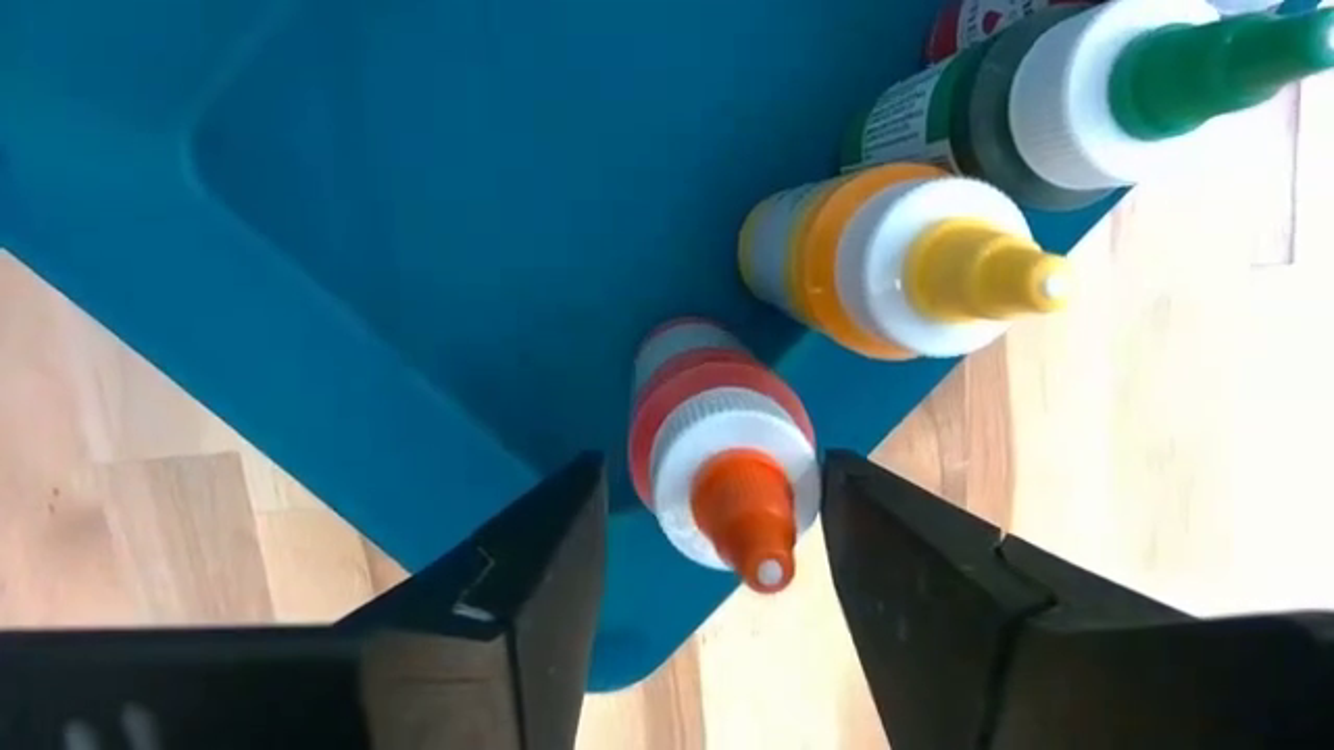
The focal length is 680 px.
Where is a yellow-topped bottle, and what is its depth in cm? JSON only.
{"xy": [891, 251], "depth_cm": 9.9}
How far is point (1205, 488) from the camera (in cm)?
21.3
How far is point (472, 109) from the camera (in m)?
0.186
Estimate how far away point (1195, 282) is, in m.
0.201
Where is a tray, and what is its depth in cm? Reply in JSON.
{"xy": [382, 201], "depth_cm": 18.9}
